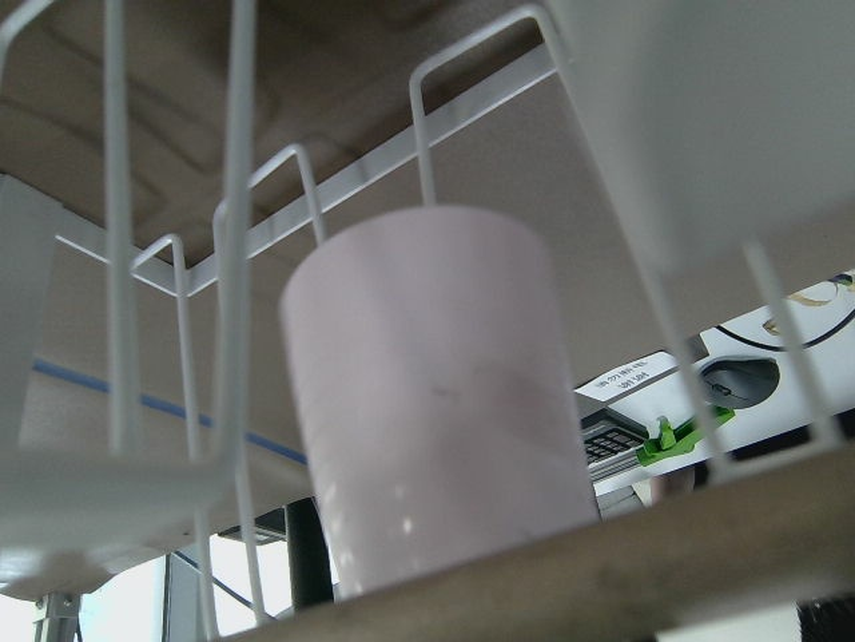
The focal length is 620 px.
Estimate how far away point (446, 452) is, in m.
0.11
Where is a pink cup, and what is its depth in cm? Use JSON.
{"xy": [429, 400], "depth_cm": 11.5}
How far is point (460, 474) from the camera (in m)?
0.11
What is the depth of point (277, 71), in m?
0.19
